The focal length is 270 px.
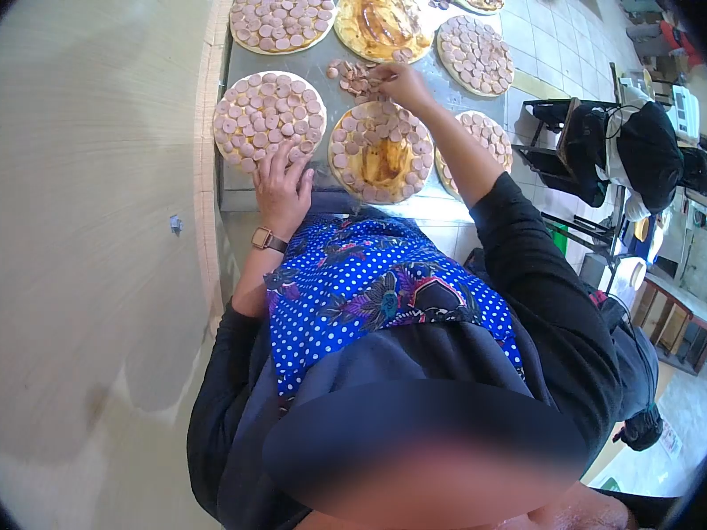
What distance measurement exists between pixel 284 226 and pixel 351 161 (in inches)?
6.98

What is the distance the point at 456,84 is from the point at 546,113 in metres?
1.453

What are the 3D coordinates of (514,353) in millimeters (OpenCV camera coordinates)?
(129, 71, 181)

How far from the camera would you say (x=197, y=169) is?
433 mm

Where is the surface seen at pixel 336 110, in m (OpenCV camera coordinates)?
(-0.028, -0.291, 0.452)

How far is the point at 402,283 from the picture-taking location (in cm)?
23.4

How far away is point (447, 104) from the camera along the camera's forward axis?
47.1 centimetres

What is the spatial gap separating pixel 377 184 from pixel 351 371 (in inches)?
14.66

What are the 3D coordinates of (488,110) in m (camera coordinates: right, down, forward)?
(0.311, -0.347, 0.486)

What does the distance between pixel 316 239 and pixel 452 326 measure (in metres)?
0.350

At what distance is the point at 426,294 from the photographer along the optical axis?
0.221 m

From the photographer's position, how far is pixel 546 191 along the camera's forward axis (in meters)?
1.462

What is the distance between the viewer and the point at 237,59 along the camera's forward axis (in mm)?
370

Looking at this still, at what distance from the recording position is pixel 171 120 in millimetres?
289

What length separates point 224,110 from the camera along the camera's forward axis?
0.391 metres

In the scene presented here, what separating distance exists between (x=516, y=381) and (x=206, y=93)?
1.966 ft

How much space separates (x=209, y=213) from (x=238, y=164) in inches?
4.53

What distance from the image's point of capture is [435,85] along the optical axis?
1.495 ft
